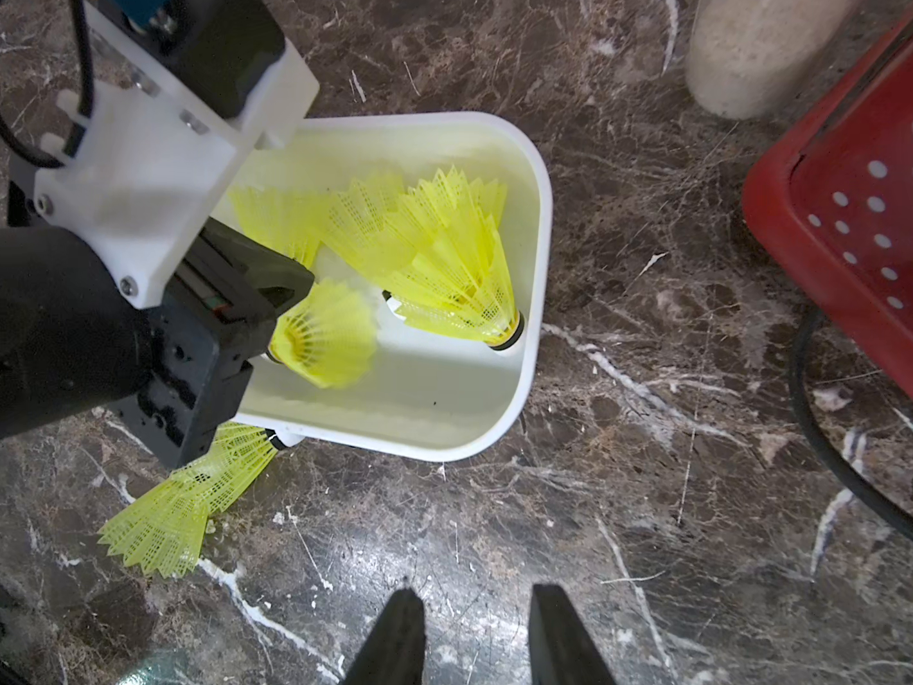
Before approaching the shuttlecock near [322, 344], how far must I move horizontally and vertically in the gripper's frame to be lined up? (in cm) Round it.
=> It's 10cm to the left and 3cm down.
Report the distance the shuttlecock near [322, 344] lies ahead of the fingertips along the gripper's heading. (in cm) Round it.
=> 19cm more.
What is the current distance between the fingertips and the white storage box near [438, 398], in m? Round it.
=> Estimated at 0.19m.
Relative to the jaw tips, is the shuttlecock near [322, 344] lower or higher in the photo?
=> The shuttlecock near [322, 344] is higher in the photo.
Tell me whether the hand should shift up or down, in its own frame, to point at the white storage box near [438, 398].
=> The gripper should go down.
